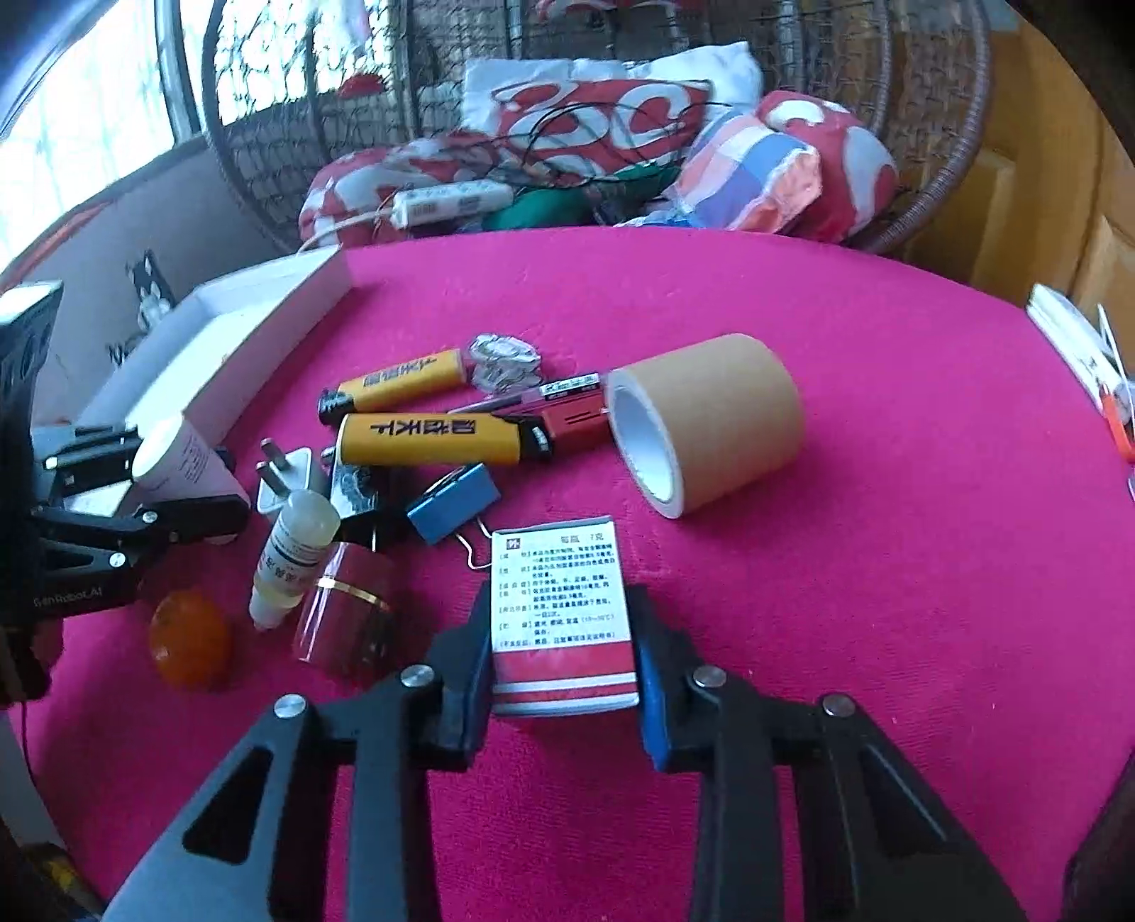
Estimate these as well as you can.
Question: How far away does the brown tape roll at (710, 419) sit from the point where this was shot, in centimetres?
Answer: 11.5 centimetres.

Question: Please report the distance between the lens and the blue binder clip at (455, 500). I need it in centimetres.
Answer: 14.4 centimetres.

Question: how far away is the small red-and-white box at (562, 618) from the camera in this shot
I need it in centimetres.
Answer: 9.6 centimetres.

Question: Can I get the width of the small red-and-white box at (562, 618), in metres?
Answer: 0.032 metres.

